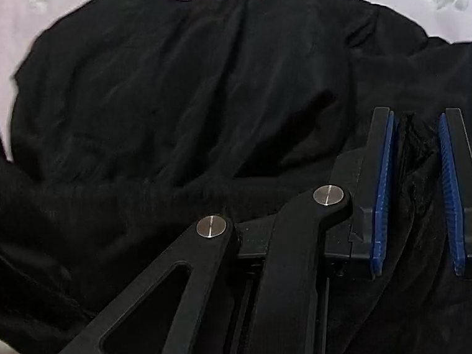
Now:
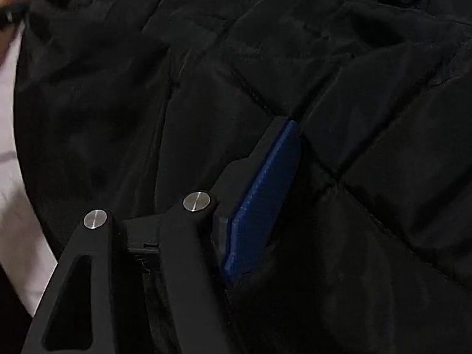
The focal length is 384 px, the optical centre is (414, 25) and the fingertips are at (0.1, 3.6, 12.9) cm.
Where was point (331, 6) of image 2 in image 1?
[310, 51]
